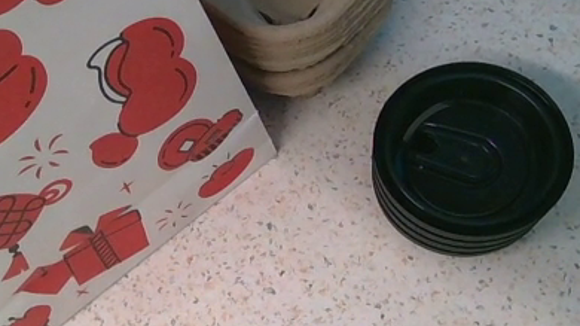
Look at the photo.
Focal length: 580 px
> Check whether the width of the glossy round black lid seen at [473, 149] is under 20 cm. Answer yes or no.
yes
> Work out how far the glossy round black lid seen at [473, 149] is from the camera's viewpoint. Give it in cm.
I'd estimate 28.8 cm.
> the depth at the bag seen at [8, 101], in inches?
Maybe 8.1 in.
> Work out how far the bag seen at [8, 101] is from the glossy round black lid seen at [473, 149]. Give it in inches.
I'd say 8.5 in.
